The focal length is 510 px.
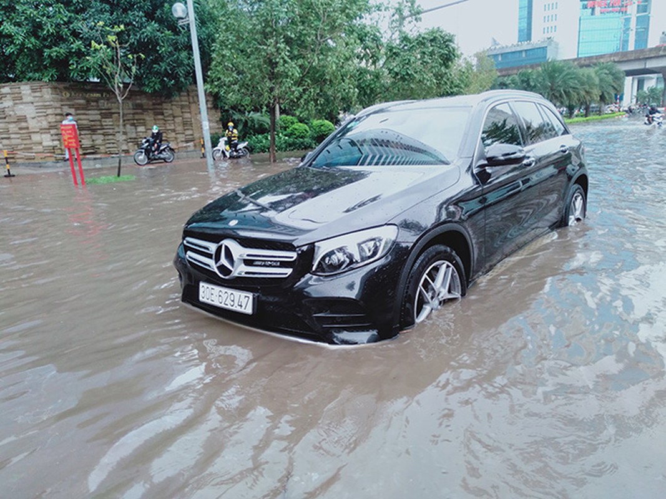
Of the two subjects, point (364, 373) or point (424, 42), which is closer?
point (364, 373)

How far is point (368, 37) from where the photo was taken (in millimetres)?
19844

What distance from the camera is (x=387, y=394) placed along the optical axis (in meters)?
2.56

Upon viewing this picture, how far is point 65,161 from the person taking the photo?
56.5 ft

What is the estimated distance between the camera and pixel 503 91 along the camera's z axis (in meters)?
4.51

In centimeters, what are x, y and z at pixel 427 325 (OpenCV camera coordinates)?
(60, 48, 321)

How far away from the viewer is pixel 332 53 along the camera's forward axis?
1580 centimetres

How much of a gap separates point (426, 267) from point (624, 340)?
1.26m

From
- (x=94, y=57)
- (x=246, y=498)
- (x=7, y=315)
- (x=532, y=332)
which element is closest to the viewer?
(x=246, y=498)

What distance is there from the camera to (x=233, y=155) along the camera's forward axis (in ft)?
63.9

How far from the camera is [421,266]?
301cm

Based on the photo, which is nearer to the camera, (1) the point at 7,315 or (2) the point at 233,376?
(2) the point at 233,376

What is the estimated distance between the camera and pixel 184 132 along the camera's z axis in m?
21.0

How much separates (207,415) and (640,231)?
5.01 metres

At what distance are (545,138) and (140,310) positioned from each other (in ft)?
13.0

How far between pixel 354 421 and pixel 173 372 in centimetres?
114

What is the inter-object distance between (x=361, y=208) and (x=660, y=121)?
34030mm

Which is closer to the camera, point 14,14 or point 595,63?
point 14,14

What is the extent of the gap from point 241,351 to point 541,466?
1743 mm

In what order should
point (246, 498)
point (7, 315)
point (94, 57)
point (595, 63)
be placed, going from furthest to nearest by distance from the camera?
point (595, 63)
point (94, 57)
point (7, 315)
point (246, 498)

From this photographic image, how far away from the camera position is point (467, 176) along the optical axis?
348cm

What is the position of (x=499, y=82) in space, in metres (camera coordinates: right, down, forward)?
(19.13, -19.24, 58.03)

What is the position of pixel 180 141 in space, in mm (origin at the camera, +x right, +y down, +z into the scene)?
(-6309, -4486, 20938)
